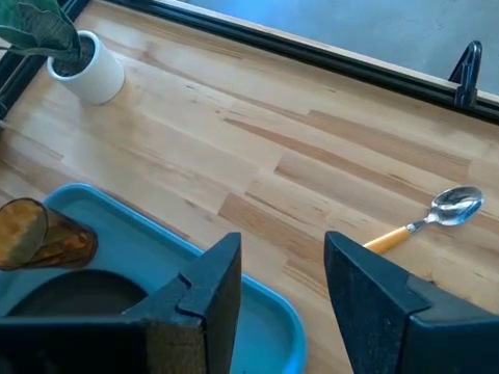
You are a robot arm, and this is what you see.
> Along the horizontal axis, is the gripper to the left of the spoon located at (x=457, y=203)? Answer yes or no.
yes
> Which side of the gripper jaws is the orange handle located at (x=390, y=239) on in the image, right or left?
right
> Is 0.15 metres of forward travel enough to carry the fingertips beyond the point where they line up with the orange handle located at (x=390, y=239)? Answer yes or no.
no
